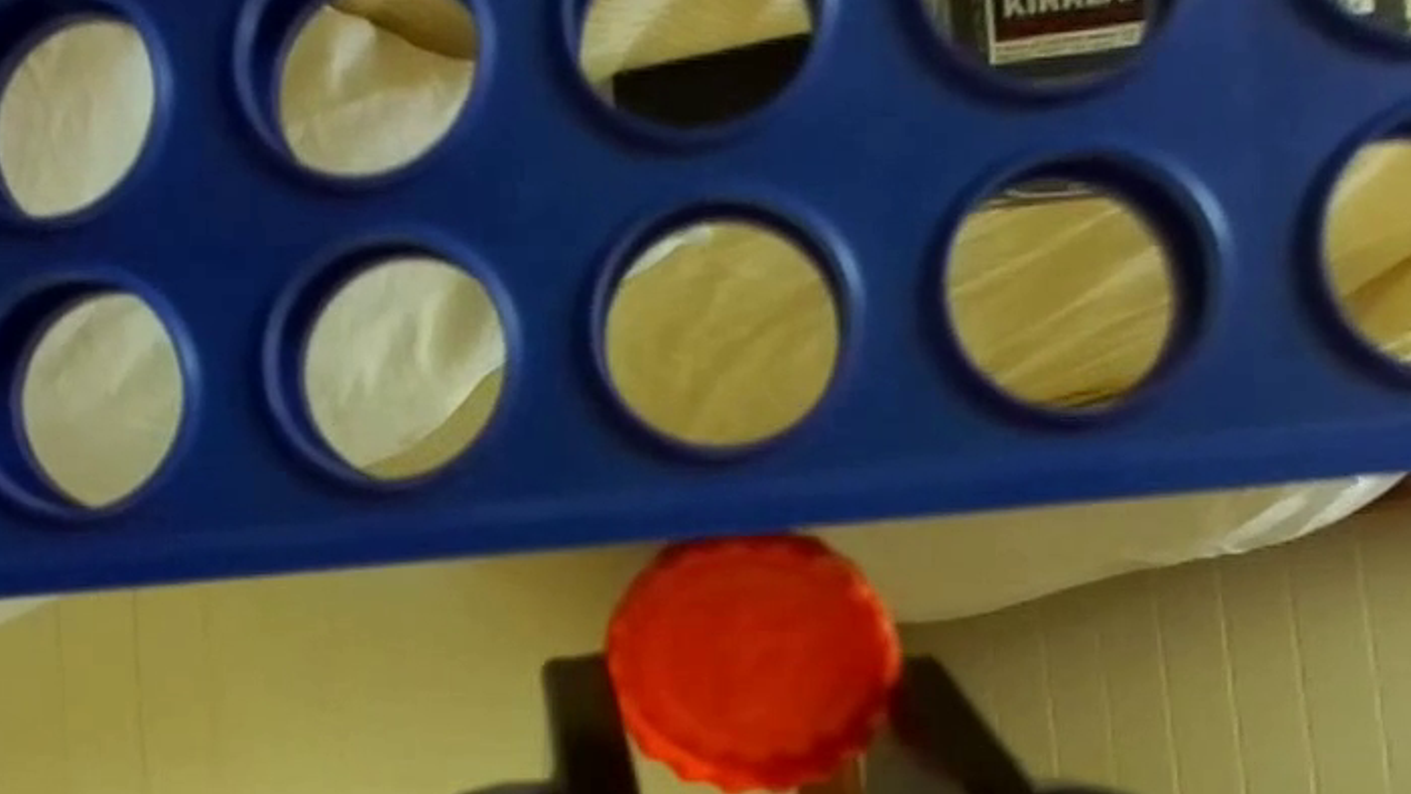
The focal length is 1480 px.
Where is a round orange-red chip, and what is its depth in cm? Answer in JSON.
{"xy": [752, 645], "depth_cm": 15.7}
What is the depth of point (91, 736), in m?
1.460
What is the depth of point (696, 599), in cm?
15.8
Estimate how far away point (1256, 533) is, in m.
1.409
